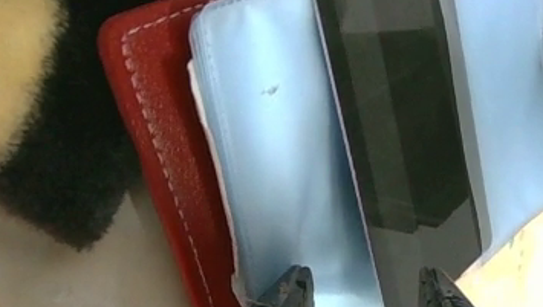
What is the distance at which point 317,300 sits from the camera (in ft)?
0.481

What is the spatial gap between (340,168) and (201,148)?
0.121 ft

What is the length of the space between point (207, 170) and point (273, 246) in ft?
0.074

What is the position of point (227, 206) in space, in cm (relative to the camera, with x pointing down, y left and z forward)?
(1.0, 0.8, 13.0)

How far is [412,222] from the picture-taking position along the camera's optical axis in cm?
16.4

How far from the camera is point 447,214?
17.5cm

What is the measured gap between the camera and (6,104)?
106 mm

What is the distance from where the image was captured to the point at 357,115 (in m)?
0.150

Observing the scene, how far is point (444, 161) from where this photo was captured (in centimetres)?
17.2

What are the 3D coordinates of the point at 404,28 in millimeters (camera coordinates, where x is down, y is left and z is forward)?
(-30, -33, 160)

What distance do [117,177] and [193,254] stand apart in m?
0.020

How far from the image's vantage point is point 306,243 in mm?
143

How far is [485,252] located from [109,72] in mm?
124

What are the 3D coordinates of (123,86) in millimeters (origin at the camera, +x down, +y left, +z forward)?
(-11, 24, 116)

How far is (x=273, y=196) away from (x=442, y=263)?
0.206 feet

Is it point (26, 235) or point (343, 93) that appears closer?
point (26, 235)

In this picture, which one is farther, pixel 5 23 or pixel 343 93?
pixel 343 93

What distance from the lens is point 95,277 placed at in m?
0.127

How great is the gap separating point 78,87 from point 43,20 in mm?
12

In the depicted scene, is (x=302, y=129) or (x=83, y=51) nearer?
(x=83, y=51)

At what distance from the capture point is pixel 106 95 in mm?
119
